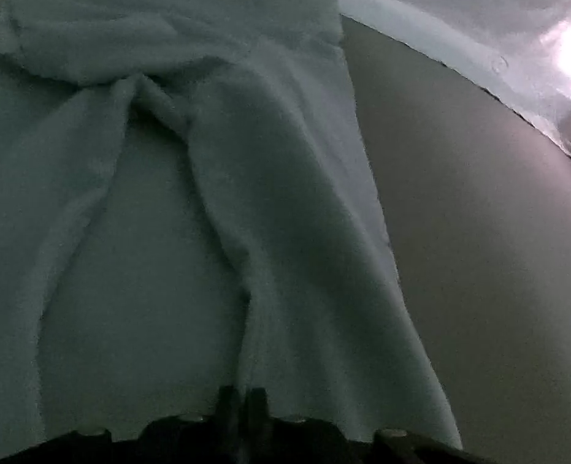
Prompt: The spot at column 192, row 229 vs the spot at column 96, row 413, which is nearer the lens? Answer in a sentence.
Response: The spot at column 96, row 413 is in front.

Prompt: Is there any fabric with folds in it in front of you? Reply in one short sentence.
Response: Yes, there is folded fabric in front of you.

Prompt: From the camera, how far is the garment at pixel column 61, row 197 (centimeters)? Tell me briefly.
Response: Looks like 16.6cm.

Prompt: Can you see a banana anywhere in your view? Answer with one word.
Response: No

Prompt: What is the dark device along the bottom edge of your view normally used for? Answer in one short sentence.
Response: It is a gripper, used for grasping and holding things.

